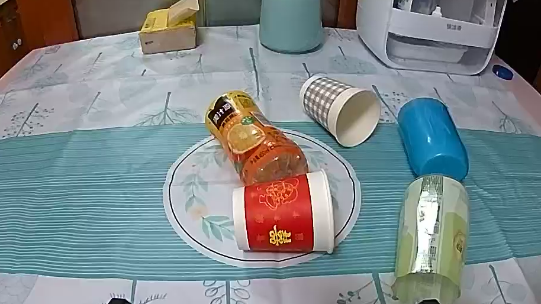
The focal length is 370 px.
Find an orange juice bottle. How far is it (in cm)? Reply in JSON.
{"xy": [260, 152], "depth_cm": 32.3}
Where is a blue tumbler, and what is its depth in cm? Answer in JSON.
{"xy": [434, 146], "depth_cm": 35.5}
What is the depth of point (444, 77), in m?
0.587
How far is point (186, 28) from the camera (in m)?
0.580
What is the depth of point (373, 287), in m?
0.297
